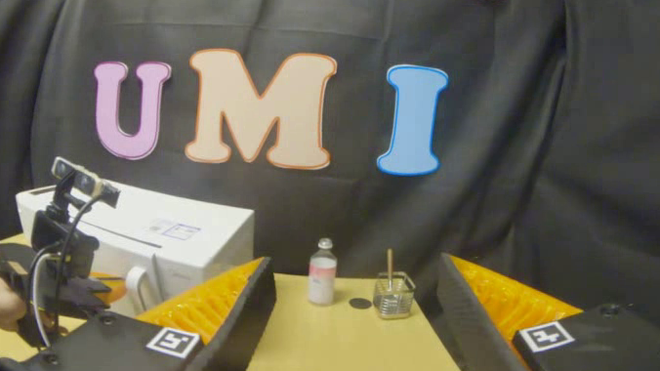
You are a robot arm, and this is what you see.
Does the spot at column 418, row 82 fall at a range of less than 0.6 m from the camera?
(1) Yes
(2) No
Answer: 2
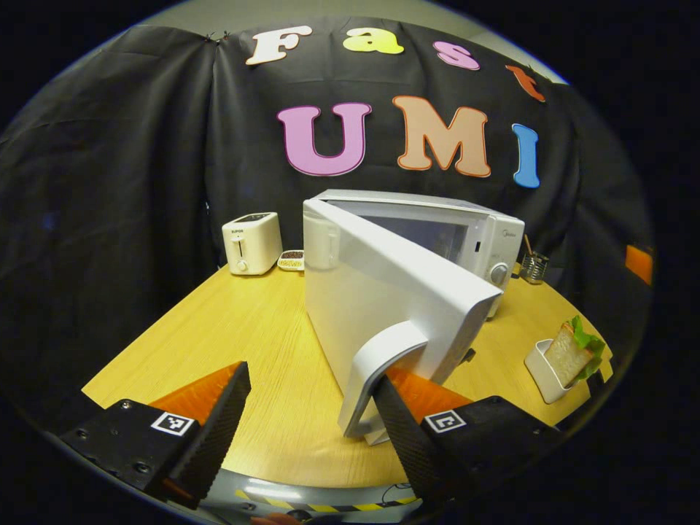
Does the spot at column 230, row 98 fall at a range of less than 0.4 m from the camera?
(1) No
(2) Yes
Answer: 1
